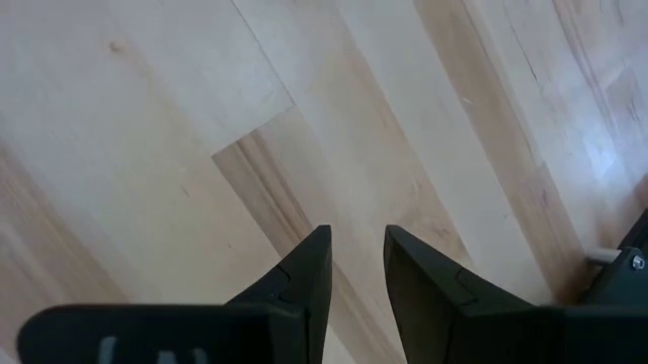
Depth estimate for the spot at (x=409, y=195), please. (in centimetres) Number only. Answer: 17.5
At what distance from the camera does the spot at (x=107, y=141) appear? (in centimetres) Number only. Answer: 12.2
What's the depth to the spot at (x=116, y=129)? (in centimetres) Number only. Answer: 12.3
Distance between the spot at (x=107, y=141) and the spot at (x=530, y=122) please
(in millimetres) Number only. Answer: 236
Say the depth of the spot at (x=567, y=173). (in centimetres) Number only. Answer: 22.9
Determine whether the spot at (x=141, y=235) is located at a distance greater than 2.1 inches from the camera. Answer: Yes.
